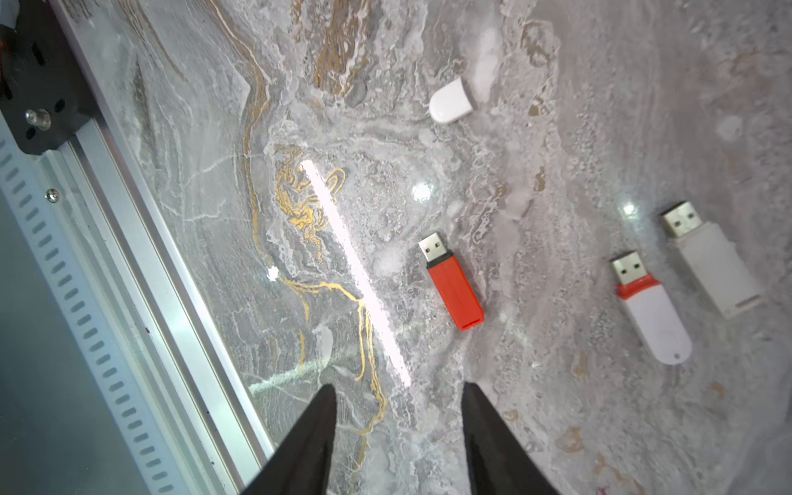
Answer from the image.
gripper too close to the orange-red usb drive. which way should it move sideways, left or right?
left
Is the robot's gripper left of the white cap at pixel [449, 104] in this frame? Return a boolean.
true
fingertips short of the white cap at pixel [449, 104] after moving the gripper 20 cm forward? Return a boolean.
false
Is advancing the gripper 9 cm enough to take its fingertips past the orange-red usb drive? Return a boolean.
true
To get to the white cap at pixel [449, 104], what vertical direction in the photo does the orange-red usb drive need to move in?
up
